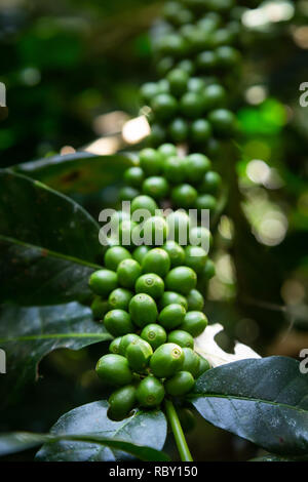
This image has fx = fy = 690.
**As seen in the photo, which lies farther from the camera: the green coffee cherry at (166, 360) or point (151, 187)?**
point (151, 187)

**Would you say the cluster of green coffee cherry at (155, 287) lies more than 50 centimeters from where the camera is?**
nope

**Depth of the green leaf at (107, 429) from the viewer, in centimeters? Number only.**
26.3

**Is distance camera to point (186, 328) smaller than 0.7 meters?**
yep

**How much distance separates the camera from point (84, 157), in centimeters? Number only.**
35.0

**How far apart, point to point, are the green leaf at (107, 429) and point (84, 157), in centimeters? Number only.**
14.5

